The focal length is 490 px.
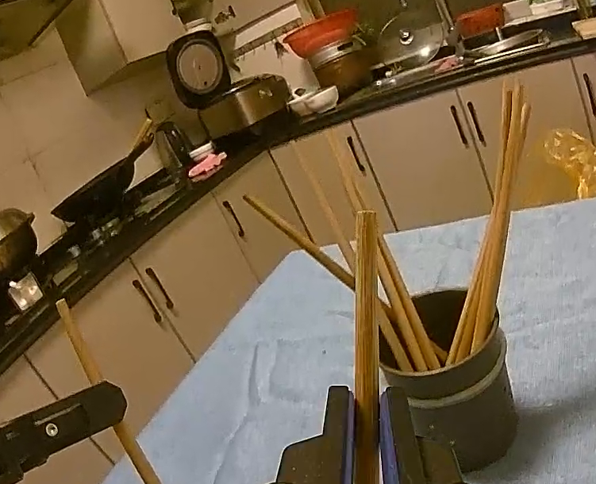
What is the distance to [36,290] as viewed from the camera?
104.7 cm

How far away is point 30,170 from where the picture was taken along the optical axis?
153.8cm

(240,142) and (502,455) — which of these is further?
(240,142)

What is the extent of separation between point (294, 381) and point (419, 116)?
3.968 ft

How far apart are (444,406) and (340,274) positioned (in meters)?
0.104

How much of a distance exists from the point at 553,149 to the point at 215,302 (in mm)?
1048

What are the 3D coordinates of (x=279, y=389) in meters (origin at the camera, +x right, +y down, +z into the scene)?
(-0.020, 0.144, 0.466)

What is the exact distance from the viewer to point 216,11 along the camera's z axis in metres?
2.155

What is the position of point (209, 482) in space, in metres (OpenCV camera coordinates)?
(-0.083, 0.207, 0.385)

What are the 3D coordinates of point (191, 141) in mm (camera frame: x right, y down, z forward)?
(-461, -430, 2033)

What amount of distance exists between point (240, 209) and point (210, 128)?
0.423m

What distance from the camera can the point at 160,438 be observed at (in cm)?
47.2

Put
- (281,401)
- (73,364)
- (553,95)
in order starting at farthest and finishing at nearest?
(553,95) → (73,364) → (281,401)

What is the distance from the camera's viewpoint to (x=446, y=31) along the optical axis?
71.40 inches

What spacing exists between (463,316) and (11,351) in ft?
3.192

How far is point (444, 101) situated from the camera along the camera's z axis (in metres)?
1.415

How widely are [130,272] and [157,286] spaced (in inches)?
3.69

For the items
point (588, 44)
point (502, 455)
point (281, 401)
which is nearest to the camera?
point (502, 455)

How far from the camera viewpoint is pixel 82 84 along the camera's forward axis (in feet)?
5.742

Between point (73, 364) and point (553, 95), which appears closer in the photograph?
point (73, 364)

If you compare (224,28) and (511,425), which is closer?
(511,425)

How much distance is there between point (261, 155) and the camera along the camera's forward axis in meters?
1.747

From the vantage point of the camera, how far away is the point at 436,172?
155.0 cm
